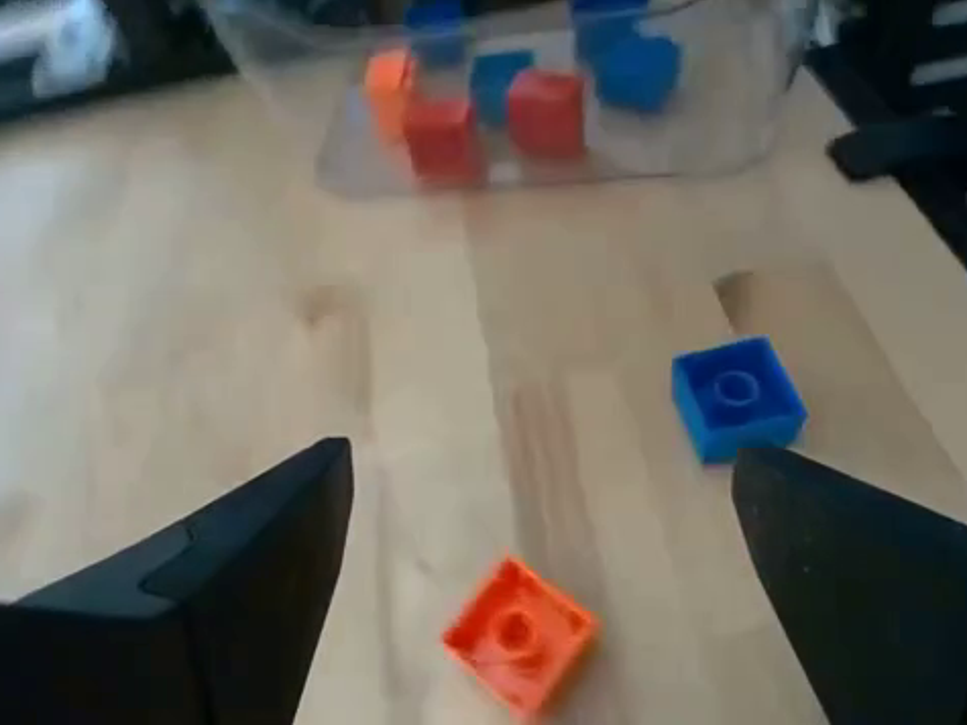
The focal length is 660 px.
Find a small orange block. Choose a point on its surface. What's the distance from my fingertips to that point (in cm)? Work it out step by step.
Where the fingertips would meet: at (543, 480), depth ≈ 11.0 cm
Small orange block: at (520, 634), depth ≈ 18.1 cm
Forward = object depth - fingertip depth = 18.1 - 11.0 = 7.1 cm
Right of the fingertips ≈ 0.0 cm
Down from the fingertips ≈ 5.5 cm
Total distance = sqrt(forward^2 + right^2 + down^2) = sqrt(7.1^2 + 0.0^2 + 5.5^2) = 9.0 cm
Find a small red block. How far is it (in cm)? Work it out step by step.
Position in the image: (546, 94)
Edge pixels: (545, 72), (545, 157)
Size in pixels = 157 - 72 = 85 px
Real size ≈ 3.7 cm
Depth = focal length * real size / size in pixels = 660 * 3.7 / 85 = 28.7 cm
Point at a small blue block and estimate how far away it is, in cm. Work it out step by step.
Position in the image: (742, 408)
Edge pixels: (680, 414), (790, 384)
Size in pixels = sqrt((790 - 680)^2 + (414 - 384)^2) = 114 px
Real size ≈ 3.5 cm
Depth = focal length * real size / size in pixels = 660 * 3.5 / 114 = 20.3 cm
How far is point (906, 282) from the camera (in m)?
0.250
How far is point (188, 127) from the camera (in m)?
0.399
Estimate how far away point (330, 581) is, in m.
0.098
